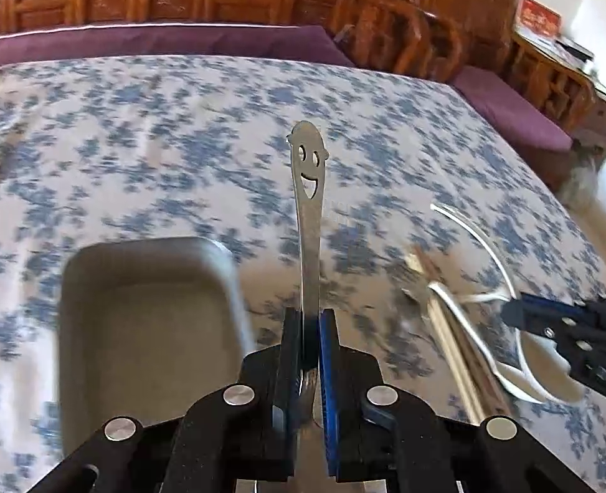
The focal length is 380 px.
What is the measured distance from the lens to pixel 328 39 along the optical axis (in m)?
1.11

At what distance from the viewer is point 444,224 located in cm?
42.8

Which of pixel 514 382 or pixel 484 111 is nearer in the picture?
pixel 514 382

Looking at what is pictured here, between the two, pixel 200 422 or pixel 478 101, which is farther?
pixel 478 101

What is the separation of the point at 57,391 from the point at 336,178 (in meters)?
0.36

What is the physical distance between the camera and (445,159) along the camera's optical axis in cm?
53.5

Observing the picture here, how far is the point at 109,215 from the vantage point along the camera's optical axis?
0.33 meters

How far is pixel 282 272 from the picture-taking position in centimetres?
33.4

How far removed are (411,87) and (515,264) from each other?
0.46 m

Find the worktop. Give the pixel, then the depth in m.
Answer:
(75, 151), 0.378 m

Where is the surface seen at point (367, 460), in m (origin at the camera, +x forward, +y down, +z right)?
(0.068, 0.043, 0.013)

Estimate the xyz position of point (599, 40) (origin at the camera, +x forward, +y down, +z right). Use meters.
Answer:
(1.300, -1.029, 1.519)

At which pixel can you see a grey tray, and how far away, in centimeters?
(106, 300), 26.7 centimeters

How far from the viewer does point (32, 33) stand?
857 millimetres

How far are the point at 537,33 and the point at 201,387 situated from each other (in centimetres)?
195.0

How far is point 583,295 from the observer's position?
15.74 inches

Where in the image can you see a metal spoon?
[308,201]

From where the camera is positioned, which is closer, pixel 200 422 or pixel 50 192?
pixel 200 422

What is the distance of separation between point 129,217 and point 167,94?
0.825ft

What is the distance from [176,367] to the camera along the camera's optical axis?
253 millimetres
